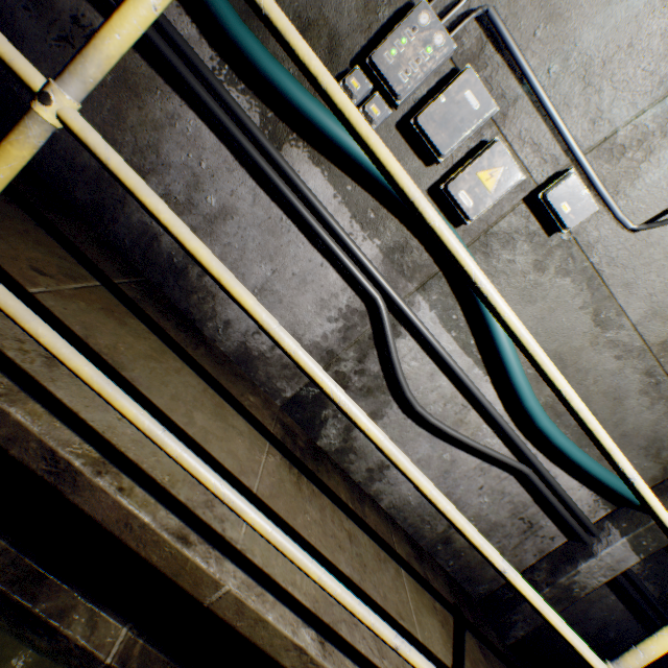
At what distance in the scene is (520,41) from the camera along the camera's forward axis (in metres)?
1.82

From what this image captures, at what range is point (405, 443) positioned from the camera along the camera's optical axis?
256cm

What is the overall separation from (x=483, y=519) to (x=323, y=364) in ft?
6.16

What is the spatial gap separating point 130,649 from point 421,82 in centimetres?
306

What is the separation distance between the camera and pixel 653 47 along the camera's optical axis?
168 cm

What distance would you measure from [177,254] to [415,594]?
2.67 meters

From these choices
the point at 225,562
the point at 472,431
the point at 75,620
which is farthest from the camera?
the point at 472,431

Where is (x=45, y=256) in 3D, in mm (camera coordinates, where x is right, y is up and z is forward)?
(-1334, 359, 1544)

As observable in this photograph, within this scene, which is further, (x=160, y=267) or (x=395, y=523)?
(x=395, y=523)

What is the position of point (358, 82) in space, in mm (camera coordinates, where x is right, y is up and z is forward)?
(138, 1417, 1886)

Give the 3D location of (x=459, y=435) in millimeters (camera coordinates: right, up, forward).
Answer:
(920, -744, 2443)

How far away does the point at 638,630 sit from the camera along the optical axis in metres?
3.07

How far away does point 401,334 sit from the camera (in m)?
2.37

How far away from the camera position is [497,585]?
9.52 feet

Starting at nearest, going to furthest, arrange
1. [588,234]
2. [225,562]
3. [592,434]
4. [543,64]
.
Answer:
[592,434] → [225,562] → [543,64] → [588,234]

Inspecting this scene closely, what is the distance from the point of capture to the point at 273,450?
196 centimetres

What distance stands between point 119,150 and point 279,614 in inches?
99.1

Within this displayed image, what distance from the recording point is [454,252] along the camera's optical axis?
869mm

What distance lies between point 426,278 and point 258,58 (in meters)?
1.59

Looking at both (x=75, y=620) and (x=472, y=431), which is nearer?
(x=75, y=620)

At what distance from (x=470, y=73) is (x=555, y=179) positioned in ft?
2.57

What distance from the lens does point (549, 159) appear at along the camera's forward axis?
2012 millimetres
